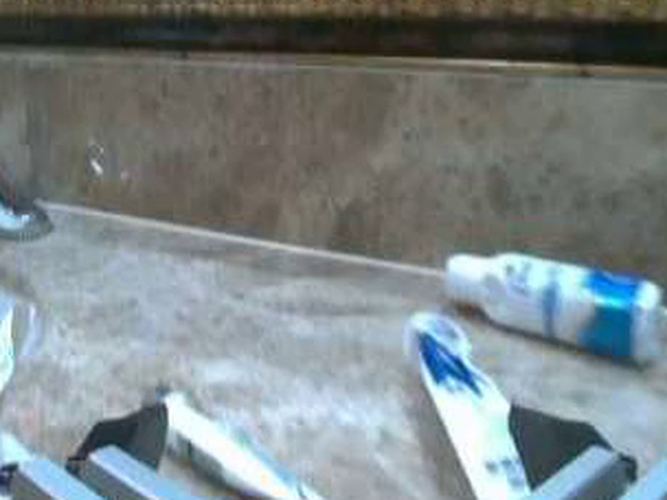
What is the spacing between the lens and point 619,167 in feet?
1.698

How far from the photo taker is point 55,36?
70.6cm

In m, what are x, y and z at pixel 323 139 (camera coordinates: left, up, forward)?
(0.010, 0.072, 0.608)

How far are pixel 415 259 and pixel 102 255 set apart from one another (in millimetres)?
278

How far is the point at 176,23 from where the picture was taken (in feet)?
2.093

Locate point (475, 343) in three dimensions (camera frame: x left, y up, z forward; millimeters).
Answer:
(-95, -47, 490)

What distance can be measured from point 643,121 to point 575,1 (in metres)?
0.080

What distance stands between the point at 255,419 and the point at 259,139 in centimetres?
26.1

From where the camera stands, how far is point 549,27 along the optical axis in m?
0.512

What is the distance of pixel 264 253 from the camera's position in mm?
631

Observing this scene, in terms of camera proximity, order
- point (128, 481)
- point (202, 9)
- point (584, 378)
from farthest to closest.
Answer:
point (202, 9) → point (584, 378) → point (128, 481)

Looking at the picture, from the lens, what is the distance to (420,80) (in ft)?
1.850

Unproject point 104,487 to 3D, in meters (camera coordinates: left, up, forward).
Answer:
(0.050, -0.039, 0.155)

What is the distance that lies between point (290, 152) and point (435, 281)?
0.500 feet

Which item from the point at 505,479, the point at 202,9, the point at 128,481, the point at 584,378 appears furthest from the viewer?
the point at 202,9

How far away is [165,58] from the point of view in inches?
25.91

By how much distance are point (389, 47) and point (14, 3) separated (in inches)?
15.84

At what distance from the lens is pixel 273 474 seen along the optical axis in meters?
0.345

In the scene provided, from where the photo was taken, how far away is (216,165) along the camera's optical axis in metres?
0.658

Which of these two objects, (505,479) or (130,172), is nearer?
(505,479)

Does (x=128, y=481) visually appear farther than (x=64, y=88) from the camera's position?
No

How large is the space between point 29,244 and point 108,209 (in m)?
0.086

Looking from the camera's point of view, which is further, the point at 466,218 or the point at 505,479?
the point at 466,218
